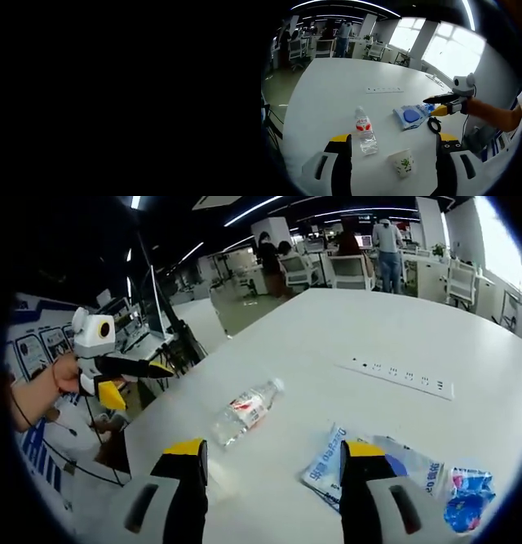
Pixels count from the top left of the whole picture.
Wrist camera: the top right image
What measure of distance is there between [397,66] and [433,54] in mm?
2010

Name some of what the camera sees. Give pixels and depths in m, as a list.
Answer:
- built-in socket strip [384,90]: 0.542 m

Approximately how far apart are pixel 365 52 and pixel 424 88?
2769mm

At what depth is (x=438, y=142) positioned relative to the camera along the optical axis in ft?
0.270

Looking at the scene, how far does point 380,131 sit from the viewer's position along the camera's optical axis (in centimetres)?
31.0

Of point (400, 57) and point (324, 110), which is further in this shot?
point (400, 57)

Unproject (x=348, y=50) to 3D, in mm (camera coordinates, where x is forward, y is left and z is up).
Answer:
(2509, 1671, 1697)

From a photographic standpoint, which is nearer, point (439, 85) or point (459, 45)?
point (439, 85)

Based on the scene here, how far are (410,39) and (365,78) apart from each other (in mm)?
3469

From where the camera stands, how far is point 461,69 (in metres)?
1.742

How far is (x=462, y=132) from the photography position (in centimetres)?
50.0

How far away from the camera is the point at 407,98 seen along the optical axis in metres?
0.576

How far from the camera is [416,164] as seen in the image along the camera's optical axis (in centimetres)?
23.9

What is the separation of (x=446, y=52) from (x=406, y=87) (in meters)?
2.374

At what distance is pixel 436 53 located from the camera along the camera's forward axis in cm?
228.8

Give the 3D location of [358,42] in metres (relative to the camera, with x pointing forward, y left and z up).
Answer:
(2.347, 1.228, 1.871)

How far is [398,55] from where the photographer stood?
3.158 meters

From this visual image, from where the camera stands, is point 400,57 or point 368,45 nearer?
point 368,45
